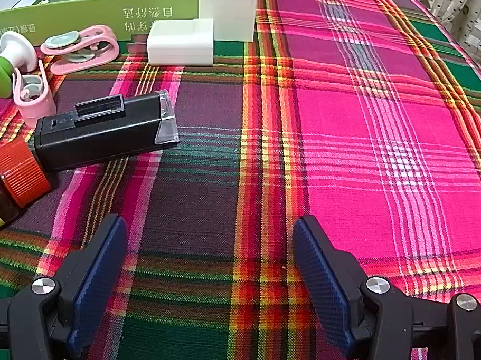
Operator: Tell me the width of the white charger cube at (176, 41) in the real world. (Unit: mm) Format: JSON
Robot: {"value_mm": 39}
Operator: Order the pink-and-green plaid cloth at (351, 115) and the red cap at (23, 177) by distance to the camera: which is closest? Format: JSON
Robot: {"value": "red cap"}
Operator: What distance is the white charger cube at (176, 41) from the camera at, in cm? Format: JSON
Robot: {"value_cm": 18.4}
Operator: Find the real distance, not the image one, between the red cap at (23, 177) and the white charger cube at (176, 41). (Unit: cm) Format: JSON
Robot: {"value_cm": 11.4}
